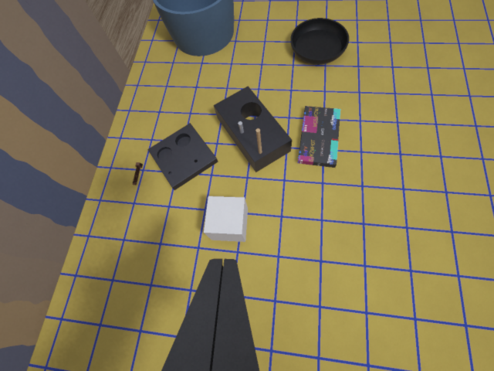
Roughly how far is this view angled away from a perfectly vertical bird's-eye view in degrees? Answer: about 23 deg
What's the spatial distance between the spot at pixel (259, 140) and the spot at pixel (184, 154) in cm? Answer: about 12.0 centimeters
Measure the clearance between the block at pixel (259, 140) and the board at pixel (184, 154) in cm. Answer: about 3.5 centimeters
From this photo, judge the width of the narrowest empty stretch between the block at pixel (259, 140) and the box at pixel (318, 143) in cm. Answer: about 1.1 centimeters
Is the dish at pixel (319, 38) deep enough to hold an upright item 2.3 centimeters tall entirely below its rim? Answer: no
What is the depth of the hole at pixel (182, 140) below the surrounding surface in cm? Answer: about 0.9 centimeters
